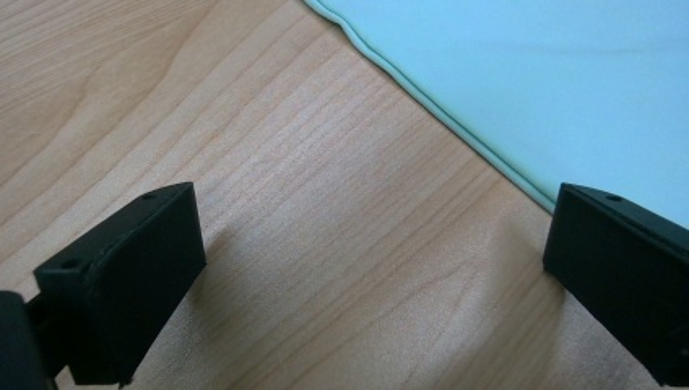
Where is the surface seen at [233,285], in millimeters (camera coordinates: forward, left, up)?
(94, 30, -24)

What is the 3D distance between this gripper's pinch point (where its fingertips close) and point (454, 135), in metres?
0.033

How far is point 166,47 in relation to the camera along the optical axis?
128 millimetres

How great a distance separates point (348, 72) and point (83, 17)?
0.345 ft

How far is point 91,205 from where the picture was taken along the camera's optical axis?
103 millimetres

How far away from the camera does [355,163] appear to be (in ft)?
0.355

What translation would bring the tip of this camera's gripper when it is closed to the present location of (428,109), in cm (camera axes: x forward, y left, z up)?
(0.4, -1.8, 3.0)

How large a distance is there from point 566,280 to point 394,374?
0.150 ft

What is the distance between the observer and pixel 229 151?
0.110m

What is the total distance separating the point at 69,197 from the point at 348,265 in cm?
8.6

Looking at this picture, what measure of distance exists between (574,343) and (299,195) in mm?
81

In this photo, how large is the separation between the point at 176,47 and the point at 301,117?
5.7cm

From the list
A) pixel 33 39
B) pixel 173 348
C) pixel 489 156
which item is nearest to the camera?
pixel 173 348

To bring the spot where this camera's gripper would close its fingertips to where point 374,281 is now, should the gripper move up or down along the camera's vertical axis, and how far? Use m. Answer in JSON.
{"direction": "down", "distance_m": 0.021}

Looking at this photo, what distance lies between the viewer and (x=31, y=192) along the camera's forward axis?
0.344 feet

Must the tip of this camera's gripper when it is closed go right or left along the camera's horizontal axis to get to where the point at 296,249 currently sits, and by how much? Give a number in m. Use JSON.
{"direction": "left", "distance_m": 0.023}

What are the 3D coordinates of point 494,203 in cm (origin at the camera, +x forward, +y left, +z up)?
(10.3, -4.4, -0.3)

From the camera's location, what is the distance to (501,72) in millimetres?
122

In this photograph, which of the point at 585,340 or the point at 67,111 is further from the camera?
the point at 67,111

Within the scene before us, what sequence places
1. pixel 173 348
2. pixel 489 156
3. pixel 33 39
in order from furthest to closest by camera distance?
1. pixel 33 39
2. pixel 489 156
3. pixel 173 348

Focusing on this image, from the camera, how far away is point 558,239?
0.263 ft

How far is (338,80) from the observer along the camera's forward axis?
121 mm

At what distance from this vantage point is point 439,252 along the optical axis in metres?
0.097

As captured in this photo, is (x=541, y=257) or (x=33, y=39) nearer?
(x=541, y=257)

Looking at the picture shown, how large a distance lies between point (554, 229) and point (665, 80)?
0.287 feet

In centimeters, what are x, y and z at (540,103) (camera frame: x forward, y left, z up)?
(11.7, -6.5, 3.1)

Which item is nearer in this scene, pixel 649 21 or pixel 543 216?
pixel 543 216
